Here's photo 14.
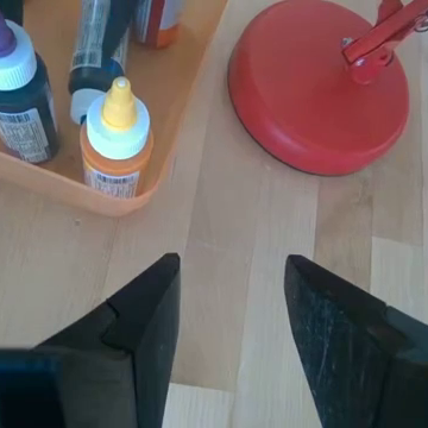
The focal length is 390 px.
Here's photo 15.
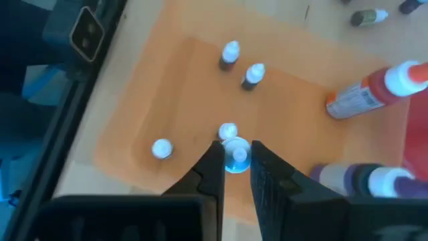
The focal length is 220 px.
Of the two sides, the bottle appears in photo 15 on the right.
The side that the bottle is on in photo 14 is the left.
